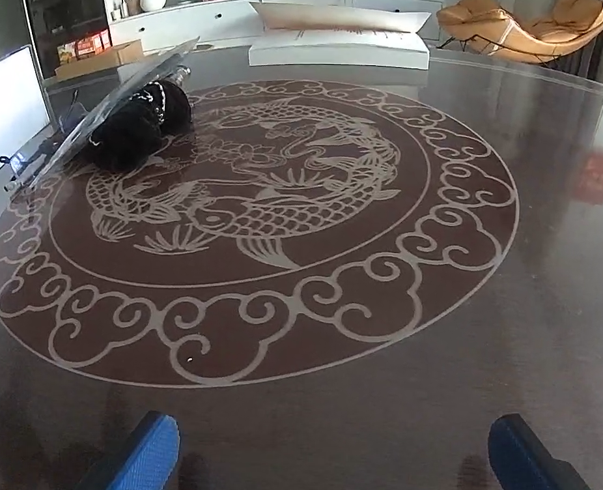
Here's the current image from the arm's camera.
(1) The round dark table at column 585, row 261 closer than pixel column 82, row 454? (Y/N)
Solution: N
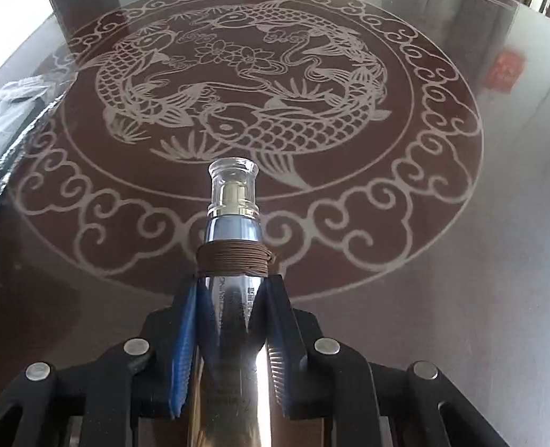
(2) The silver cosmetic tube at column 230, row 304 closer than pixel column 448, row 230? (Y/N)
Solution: Y
